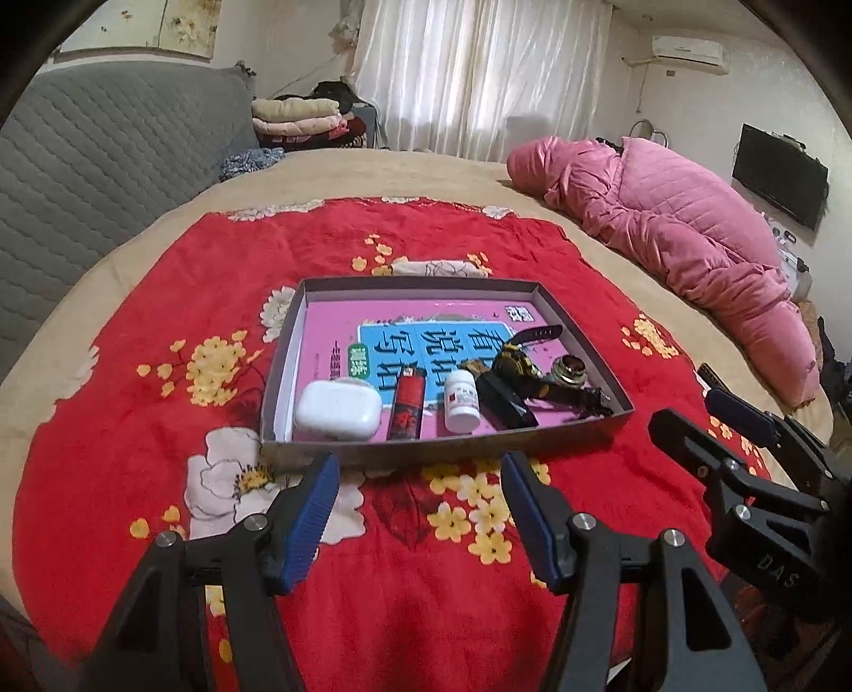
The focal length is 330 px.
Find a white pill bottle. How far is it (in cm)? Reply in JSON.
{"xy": [461, 401], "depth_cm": 24.2}
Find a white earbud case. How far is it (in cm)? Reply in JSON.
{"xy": [338, 410], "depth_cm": 20.9}
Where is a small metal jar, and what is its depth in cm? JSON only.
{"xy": [570, 371], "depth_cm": 27.2}
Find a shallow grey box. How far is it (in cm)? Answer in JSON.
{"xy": [421, 283], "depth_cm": 38.4}
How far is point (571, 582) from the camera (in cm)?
6.0
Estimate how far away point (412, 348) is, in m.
0.322
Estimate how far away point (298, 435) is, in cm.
23.0
